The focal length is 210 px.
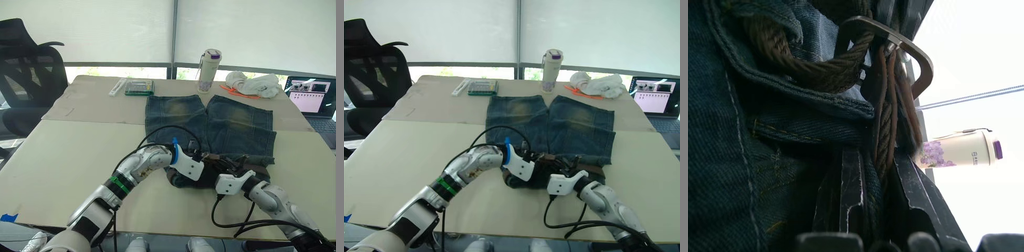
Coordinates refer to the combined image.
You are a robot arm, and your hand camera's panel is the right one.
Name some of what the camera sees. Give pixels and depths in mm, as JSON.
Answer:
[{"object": "cup", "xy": [958, 149], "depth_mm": 483}]

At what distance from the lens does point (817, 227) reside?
56 millimetres

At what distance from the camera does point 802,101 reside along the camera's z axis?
76mm

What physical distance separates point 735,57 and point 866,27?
49mm

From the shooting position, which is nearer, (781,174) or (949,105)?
(781,174)

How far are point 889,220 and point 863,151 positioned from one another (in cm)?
2.5

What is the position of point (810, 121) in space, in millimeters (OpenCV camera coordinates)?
(-18, -2, 79)

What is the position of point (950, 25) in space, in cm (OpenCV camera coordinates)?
(36.2, -39.5, 79.1)

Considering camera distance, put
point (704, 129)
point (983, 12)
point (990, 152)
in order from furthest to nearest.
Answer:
point (983, 12) → point (990, 152) → point (704, 129)

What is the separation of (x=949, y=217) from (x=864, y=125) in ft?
0.137

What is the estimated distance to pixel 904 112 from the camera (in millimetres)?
80

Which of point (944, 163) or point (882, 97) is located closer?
point (882, 97)

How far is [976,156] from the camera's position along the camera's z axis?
47.5 centimetres

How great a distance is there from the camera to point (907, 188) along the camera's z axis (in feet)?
0.205

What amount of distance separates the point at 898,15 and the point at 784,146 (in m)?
0.072

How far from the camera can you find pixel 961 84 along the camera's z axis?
0.776 meters

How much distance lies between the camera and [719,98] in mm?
65

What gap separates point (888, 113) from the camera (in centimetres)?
7.7
